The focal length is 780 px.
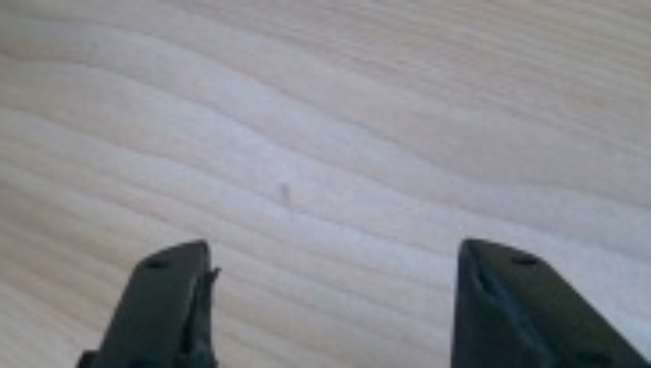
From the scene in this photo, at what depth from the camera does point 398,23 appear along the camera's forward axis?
19.9 centimetres

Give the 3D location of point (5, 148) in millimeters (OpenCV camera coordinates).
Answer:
(-84, -9, 200)

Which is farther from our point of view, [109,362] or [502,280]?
[502,280]

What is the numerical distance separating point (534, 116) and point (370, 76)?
4.0 centimetres

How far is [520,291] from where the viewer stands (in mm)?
88

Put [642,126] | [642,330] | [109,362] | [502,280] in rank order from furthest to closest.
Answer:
[642,126]
[642,330]
[502,280]
[109,362]

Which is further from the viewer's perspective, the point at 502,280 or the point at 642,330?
the point at 642,330

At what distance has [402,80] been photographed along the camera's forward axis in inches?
7.48

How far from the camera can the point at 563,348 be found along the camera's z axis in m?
0.075

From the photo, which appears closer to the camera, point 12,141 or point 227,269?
point 227,269

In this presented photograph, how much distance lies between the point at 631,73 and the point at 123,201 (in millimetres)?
120

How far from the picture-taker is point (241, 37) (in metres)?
0.205

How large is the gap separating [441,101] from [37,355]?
0.358 feet

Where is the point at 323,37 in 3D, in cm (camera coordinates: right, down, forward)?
(-0.1, -3.7, 20.0)

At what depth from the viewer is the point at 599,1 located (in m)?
0.192

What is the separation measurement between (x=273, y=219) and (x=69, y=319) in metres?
0.052

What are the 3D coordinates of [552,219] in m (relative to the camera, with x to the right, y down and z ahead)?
(0.047, 0.008, 0.166)

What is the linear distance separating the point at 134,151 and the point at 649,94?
0.120 meters

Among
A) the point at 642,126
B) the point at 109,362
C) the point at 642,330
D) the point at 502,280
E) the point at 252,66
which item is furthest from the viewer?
the point at 252,66

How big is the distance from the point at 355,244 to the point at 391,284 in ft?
0.040

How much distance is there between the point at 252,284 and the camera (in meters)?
0.169

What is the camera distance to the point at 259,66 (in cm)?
19.9

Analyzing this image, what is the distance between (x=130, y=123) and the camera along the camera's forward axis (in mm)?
197
